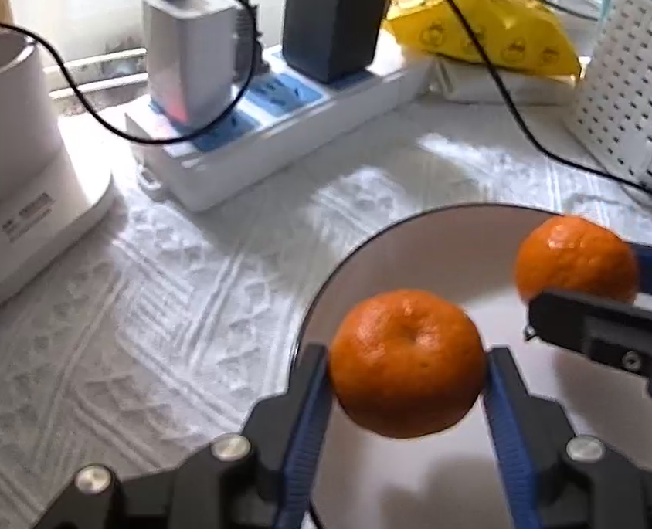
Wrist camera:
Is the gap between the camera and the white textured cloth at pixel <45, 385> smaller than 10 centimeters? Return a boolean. False
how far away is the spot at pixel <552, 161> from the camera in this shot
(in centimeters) 26.1 centimeters.
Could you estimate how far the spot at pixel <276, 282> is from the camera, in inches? 7.6 inches.
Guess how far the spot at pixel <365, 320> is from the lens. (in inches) 4.4 inches.
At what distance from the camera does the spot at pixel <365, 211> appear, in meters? 0.219 meters.
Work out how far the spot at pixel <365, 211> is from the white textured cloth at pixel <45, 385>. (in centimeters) 15.8 centimeters.
